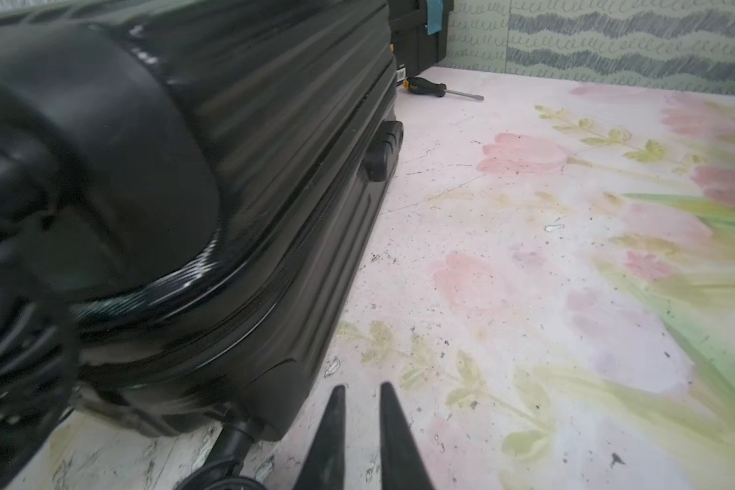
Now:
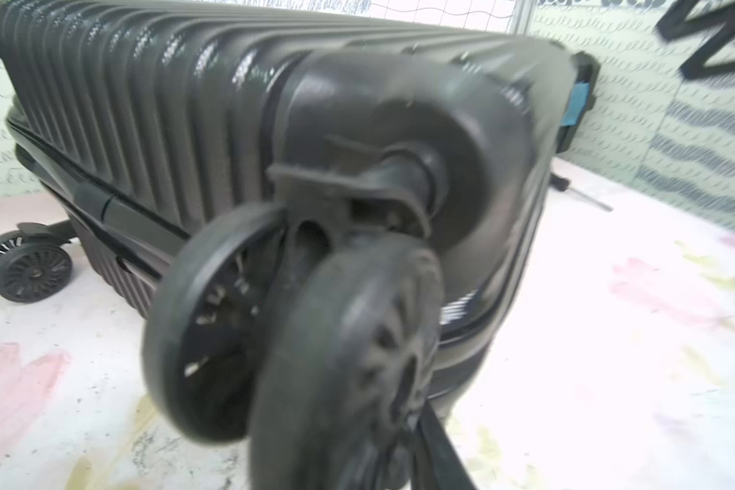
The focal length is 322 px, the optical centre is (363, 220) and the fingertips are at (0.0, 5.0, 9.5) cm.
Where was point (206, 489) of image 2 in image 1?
[131, 479]
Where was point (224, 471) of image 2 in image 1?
[147, 457]
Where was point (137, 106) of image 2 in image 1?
out of view
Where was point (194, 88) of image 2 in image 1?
out of view
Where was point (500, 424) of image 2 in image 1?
[391, 315]
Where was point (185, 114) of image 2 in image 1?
out of view
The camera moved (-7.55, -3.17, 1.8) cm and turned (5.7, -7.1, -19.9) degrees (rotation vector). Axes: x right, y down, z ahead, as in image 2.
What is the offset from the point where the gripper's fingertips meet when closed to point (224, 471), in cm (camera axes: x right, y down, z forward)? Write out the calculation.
Match in image 1: (147, 457)
Lens distortion: small
With the camera's turn undone = (147, 457) rotated by (-5.7, 7.1, 19.9) degrees = (119, 403)
Parallax in x = 119 - 224 = -105 px
Pixels from centre = 119 - 363 = -244 px
Depth = (focal length * move right - pixels from centre * move ahead) / parallax = (322 * (-7.55) - (-244) * 1.8) / (-105) = (-2431.1 - (-439.2)) / (-105) = -1991.9 / (-105) = 19.0 cm
Right of the camera: about -8.2 cm
Down from the camera: about 13.9 cm
Offset = (right, down, depth) - fingertips = (-8.2, 13.9, 19.0) - (0.0, 5.0, 9.5) = (-8.2, 8.9, 9.5) cm
Would the fingertips close on that exact spot? no
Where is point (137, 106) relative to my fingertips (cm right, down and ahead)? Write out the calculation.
Match in image 1: out of view, so can't triangulate
Depth by eye: about 15.0 cm
Right of the camera: about -10.6 cm
Down from the camera: about -5.0 cm
Offset = (right, down, depth) - fingertips = (-10.6, -5.0, 15.0) - (0.0, 5.0, 9.5) = (-10.6, -10.0, 5.5) cm
Would the fingertips close on that exact spot? no
